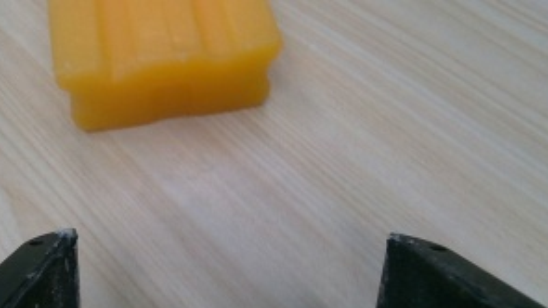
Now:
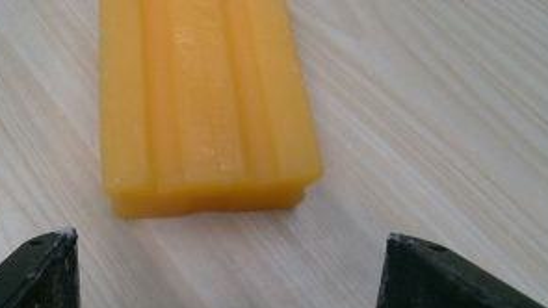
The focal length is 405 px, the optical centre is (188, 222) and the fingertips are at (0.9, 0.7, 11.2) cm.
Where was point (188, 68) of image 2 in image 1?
out of view
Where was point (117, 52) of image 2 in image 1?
out of view
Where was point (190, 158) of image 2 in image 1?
[142, 34]
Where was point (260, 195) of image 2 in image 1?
[223, 82]
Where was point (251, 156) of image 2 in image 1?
[203, 23]
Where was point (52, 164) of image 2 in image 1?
[11, 91]
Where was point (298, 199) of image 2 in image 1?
[264, 91]
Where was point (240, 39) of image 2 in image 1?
out of view
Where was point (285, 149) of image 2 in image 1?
[235, 11]
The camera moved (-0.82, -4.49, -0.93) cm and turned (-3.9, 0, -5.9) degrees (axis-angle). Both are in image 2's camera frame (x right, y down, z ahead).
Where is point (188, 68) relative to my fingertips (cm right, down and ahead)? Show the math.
Same point in image 1: out of view, so can't triangulate
Estimated depth ≈ 14.1 cm
Right of the camera = (x - centre x) × depth / focal length = (188 - 188) × 14.1 / 405 = 0.0 cm
Down from the camera = (y - centre y) × depth / focal length = (68 - 222) × 14.1 / 405 = -5.4 cm
From the fingertips = (right, down, depth) - fingertips = (0.0, -5.4, 14.1) - (0.9, 0.7, 11.2) = (-0.9, -6.1, 2.9) cm
Is that point where the fingertips would close? no
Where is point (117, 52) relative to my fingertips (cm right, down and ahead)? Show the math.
Same point in image 1: out of view, so can't triangulate
Estimated depth ≈ 14.2 cm
Right of the camera = (x - centre x) × depth / focal length = (117 - 188) × 14.2 / 405 = -2.5 cm
Down from the camera = (y - centre y) × depth / focal length = (52 - 222) × 14.2 / 405 = -6.0 cm
From the fingertips = (right, down, depth) - fingertips = (-2.5, -6.0, 14.2) - (0.9, 0.7, 11.2) = (-3.4, -6.7, 3.0) cm
Is that point where the fingertips would close? no
